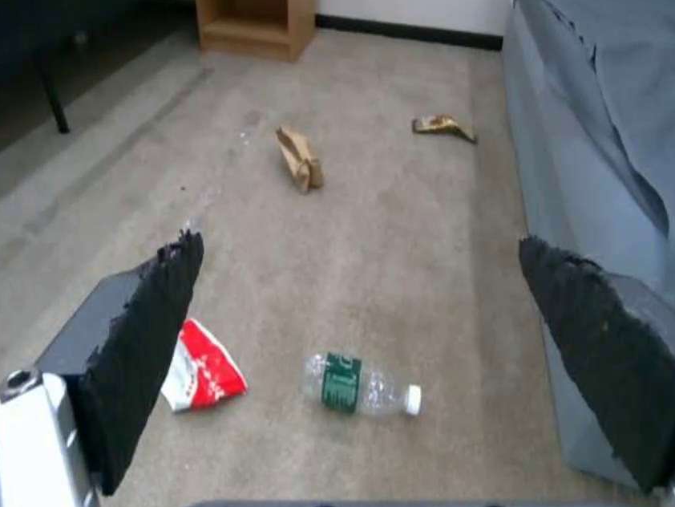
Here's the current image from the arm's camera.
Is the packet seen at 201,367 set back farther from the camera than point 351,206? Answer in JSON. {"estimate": false}
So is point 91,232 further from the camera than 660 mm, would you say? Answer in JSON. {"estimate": true}
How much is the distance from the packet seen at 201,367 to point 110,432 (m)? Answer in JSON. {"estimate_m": 0.581}
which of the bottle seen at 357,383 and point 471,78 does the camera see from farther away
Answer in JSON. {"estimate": "point 471,78"}
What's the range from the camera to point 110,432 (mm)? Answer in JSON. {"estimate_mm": 71}
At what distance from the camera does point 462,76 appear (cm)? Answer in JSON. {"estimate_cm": 150.4}
